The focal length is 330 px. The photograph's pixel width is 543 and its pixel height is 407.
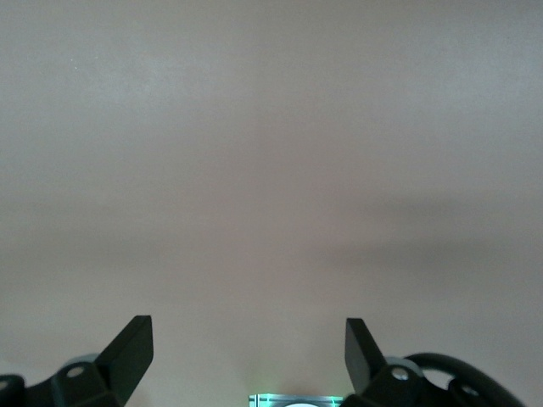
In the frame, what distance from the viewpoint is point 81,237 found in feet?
1.956

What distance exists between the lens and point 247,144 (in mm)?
547

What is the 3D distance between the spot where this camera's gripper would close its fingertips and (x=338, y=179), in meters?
0.424

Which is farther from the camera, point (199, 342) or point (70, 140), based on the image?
point (199, 342)

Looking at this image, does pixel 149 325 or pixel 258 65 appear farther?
pixel 258 65

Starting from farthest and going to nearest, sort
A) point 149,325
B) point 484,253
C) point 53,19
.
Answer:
point 484,253 > point 53,19 > point 149,325

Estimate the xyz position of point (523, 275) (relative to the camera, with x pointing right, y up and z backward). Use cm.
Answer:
(45.3, -12.7, -58.8)

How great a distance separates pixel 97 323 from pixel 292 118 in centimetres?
54.0

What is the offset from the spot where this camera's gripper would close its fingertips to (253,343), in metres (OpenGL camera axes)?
(-0.029, -0.212, -0.474)

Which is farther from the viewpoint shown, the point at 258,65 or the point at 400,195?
the point at 400,195

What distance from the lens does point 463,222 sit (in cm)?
56.8

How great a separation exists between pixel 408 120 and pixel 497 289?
1.165ft

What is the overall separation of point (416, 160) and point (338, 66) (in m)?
0.201

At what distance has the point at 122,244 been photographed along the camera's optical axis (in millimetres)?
597

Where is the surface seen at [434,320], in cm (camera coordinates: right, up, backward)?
(30.4, -21.8, -61.4)

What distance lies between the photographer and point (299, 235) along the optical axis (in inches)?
22.92

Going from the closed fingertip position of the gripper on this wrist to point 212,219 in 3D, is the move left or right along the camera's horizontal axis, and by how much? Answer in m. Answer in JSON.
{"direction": "left", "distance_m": 0.097}

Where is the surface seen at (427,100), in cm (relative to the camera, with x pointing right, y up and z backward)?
(24.6, 16.8, -52.3)

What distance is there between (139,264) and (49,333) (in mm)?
250

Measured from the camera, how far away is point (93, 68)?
1.728 ft

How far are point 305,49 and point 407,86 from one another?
172mm

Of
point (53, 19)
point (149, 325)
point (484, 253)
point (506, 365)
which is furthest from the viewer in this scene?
point (506, 365)

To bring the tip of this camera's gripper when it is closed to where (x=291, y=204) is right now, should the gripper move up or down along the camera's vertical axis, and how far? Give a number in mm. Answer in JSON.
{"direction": "up", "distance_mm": 60}

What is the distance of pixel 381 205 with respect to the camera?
1.854ft

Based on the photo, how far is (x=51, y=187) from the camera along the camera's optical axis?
0.576 meters

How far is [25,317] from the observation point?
0.639 m

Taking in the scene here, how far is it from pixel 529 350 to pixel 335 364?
369 mm
